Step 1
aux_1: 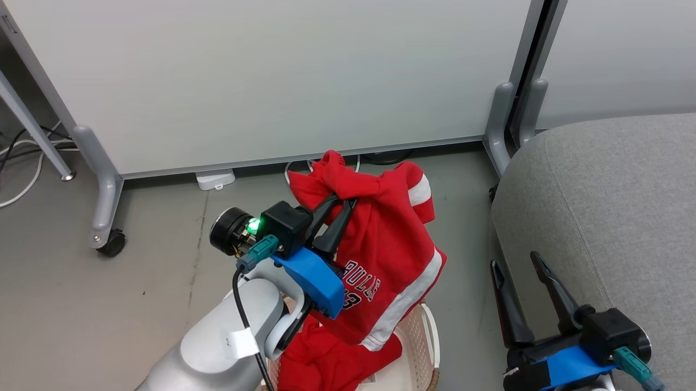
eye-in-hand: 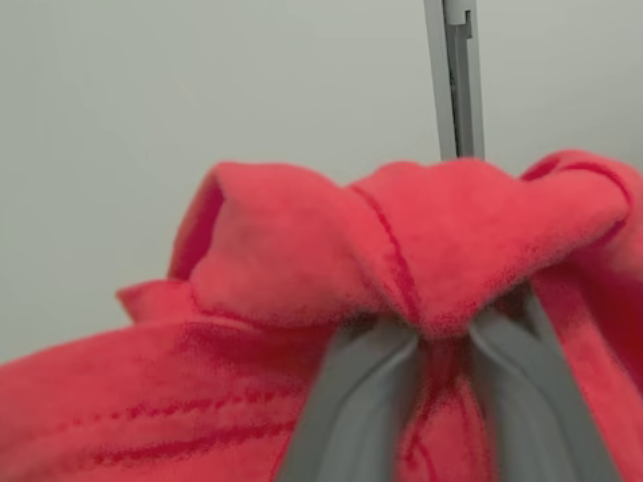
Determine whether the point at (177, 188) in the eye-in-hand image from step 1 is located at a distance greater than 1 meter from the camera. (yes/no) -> No.
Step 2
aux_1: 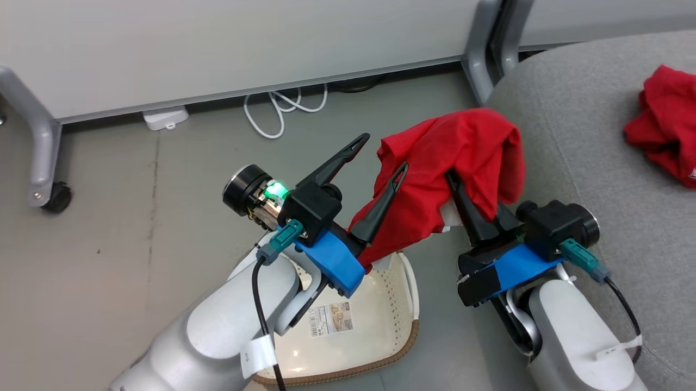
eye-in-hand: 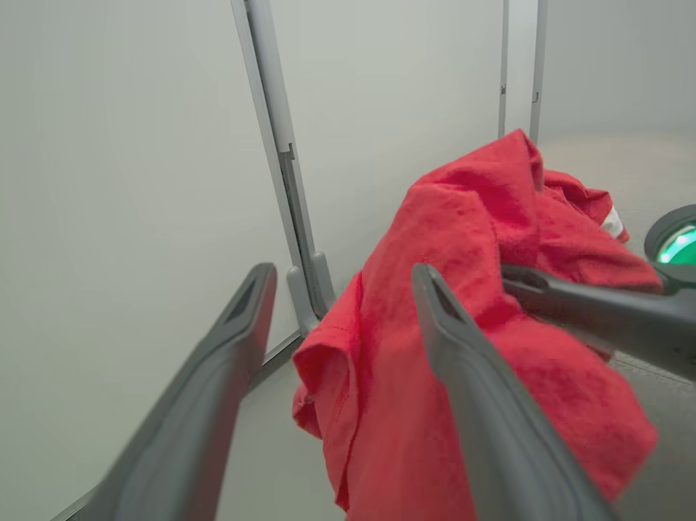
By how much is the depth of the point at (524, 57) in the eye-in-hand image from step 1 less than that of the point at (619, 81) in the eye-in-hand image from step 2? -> 0.253 meters.
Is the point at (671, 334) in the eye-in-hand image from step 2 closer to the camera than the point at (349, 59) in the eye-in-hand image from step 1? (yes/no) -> Yes.
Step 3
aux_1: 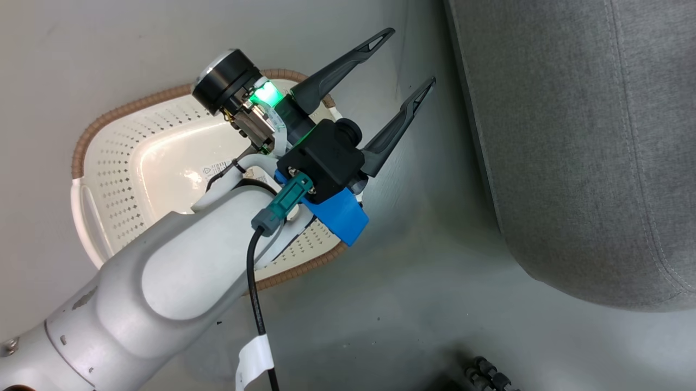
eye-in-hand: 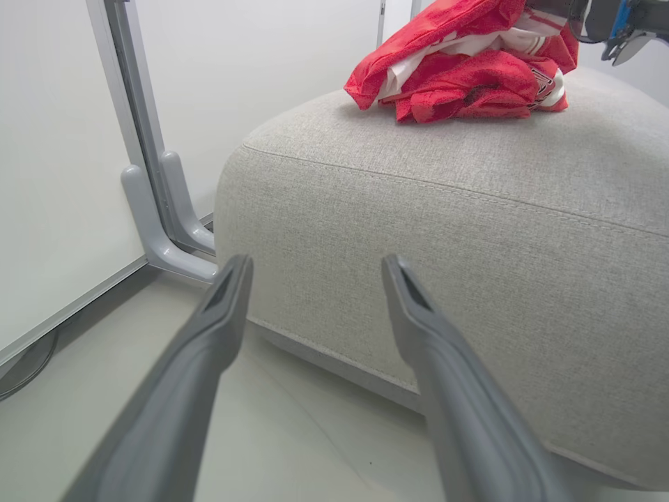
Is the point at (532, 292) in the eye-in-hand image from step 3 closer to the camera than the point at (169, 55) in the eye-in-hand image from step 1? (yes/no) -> Yes.
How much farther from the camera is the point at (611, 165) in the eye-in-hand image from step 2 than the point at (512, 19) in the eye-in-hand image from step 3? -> 0.457 meters.
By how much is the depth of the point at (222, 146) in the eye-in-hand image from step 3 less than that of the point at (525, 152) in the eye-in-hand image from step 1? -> 0.151 meters.
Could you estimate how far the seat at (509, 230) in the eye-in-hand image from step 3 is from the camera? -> 0.255 meters.
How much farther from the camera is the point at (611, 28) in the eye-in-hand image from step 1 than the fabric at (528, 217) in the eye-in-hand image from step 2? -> 0.759 meters.
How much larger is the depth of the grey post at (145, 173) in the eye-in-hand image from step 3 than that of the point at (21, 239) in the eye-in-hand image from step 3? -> 0.149 meters.
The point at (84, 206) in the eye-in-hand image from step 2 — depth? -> 0.495 meters.
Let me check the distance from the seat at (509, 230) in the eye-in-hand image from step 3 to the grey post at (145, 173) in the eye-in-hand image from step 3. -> 0.570 meters.
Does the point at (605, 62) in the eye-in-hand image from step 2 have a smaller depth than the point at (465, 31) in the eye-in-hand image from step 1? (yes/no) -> No.
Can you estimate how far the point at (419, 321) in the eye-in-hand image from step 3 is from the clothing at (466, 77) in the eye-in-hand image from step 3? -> 0.294 meters.
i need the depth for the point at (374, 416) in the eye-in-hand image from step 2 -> 0.137 meters.
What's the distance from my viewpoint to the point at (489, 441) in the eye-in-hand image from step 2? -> 0.059 meters.
